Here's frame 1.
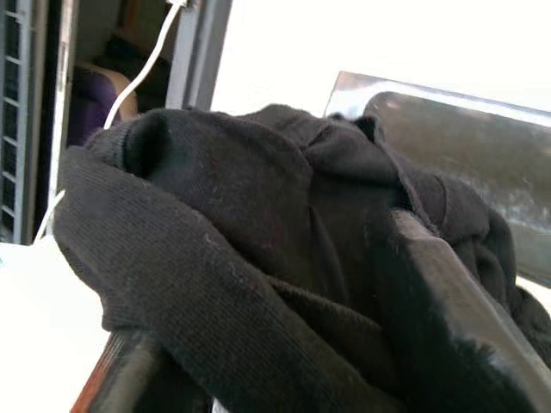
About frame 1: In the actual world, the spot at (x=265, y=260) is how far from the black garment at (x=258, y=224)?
Straight line: 0.3 inches.
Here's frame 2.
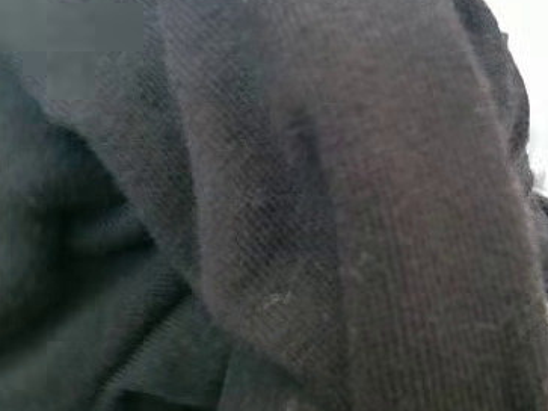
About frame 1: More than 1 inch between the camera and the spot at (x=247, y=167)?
yep
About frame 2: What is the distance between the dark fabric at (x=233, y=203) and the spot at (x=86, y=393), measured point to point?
About 1.4 inches apart.
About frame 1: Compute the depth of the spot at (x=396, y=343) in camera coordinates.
Its depth is about 2.8 inches.
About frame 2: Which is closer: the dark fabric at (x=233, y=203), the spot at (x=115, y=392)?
The dark fabric at (x=233, y=203) is the nearer one.
